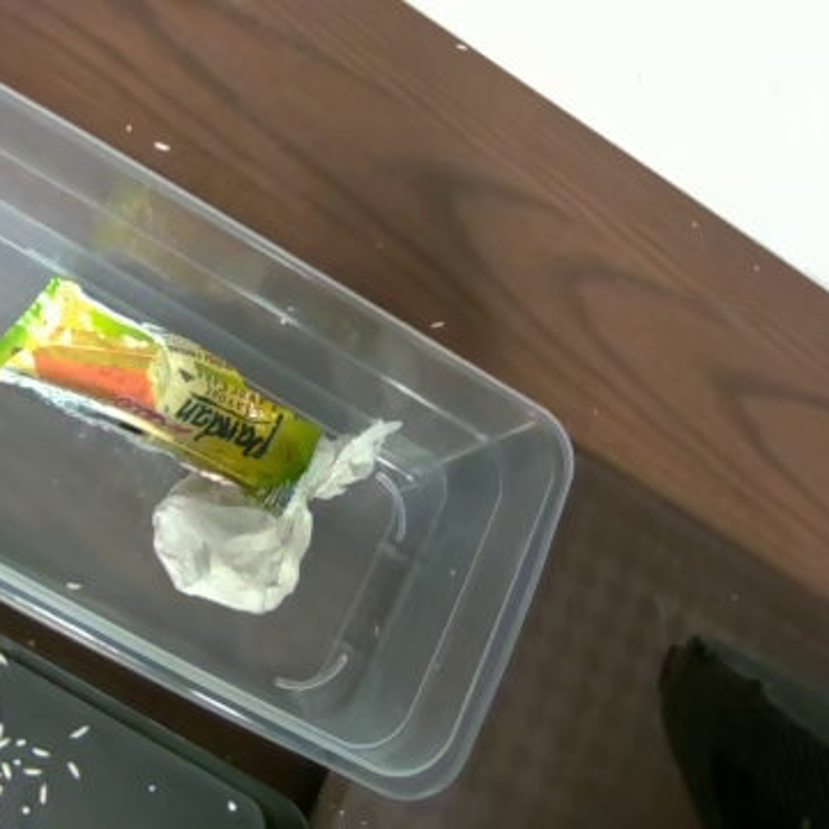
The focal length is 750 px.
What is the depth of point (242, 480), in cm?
28.7
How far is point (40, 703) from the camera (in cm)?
28.2
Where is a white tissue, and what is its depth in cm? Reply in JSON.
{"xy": [229, 544], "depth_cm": 28.4}
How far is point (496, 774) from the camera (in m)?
0.321
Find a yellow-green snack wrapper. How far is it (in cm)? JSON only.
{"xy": [104, 364], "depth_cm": 30.2}
